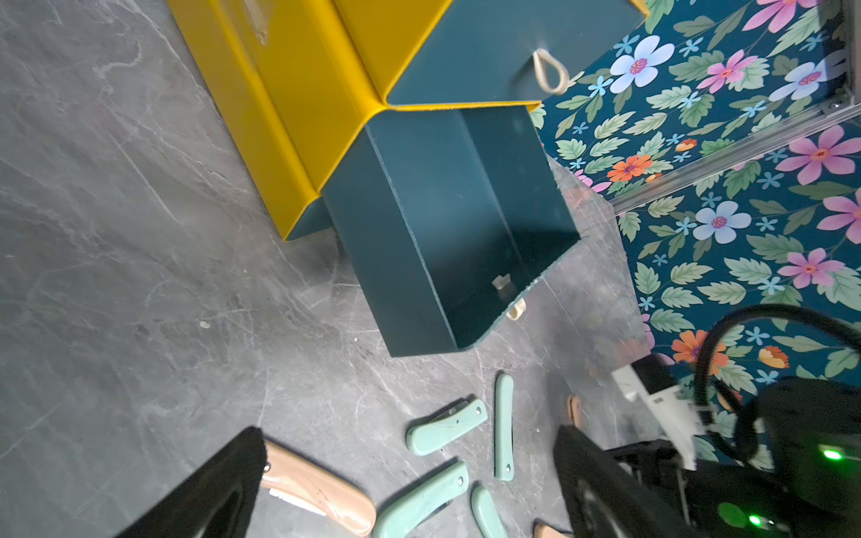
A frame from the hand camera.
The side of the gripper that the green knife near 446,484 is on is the right.
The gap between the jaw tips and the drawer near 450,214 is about 190mm.
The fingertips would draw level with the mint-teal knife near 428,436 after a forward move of 110mm.
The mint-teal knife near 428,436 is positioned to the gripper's right.
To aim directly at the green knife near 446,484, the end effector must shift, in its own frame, down.
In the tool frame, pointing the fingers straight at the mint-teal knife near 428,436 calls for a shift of 11mm right and 149mm down.
